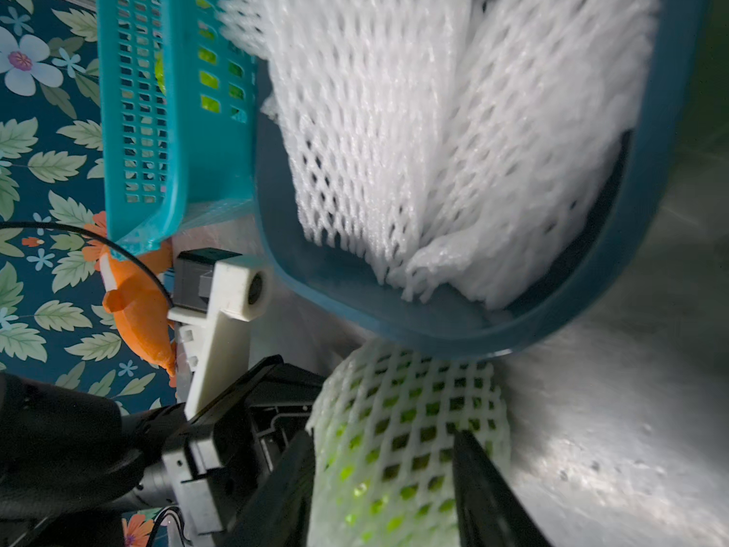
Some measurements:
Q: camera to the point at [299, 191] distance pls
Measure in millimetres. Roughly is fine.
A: Approximately 153 millimeters.
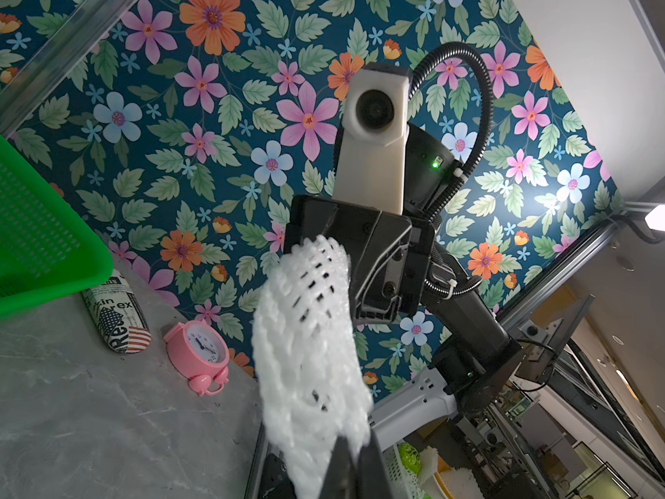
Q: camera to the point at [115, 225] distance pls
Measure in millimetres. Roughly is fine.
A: Approximately 718 millimeters.
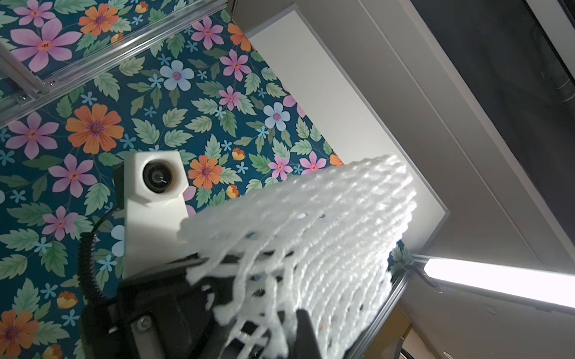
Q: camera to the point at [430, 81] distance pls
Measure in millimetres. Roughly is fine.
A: Approximately 1637 millimeters.
